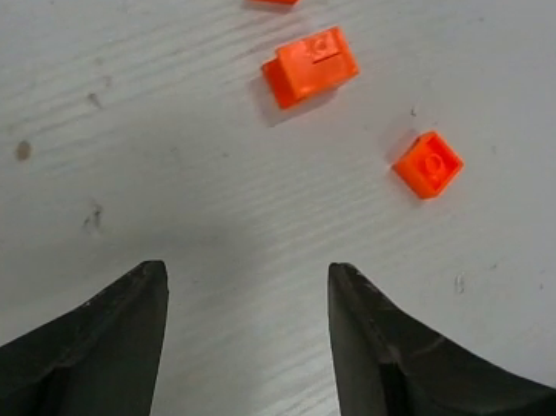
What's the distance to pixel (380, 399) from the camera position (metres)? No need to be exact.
0.09
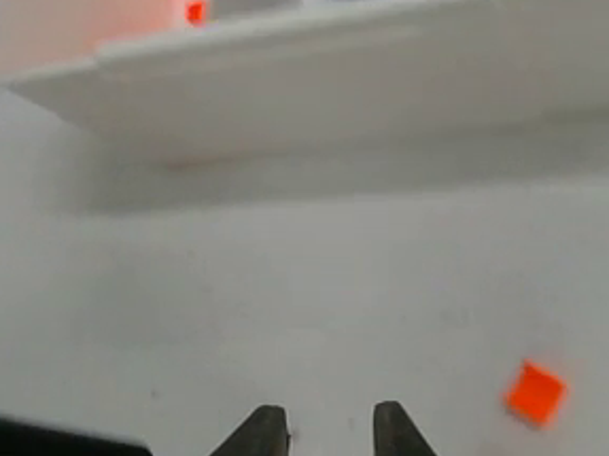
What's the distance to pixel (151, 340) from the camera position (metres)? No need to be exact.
0.36
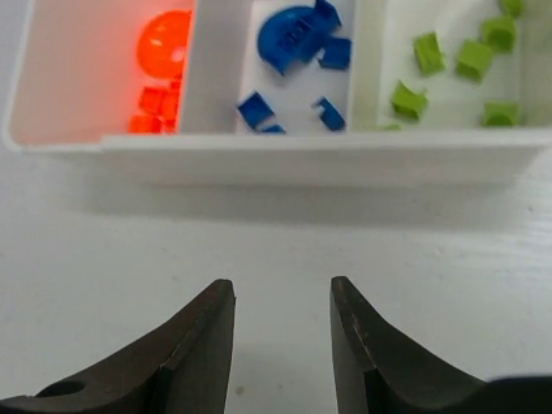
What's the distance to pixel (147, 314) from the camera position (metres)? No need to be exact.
0.32
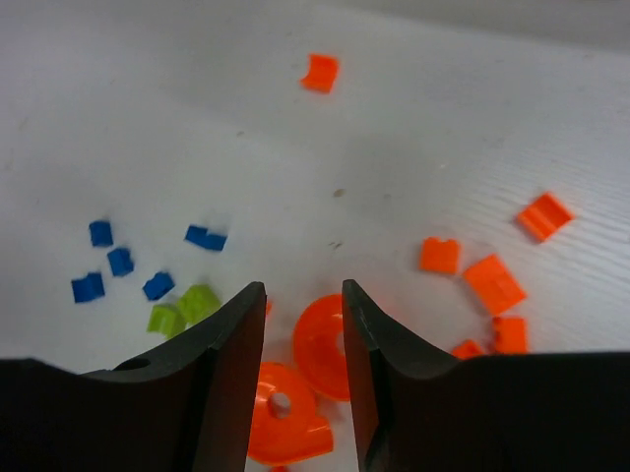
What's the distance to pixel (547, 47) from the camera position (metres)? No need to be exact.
0.18
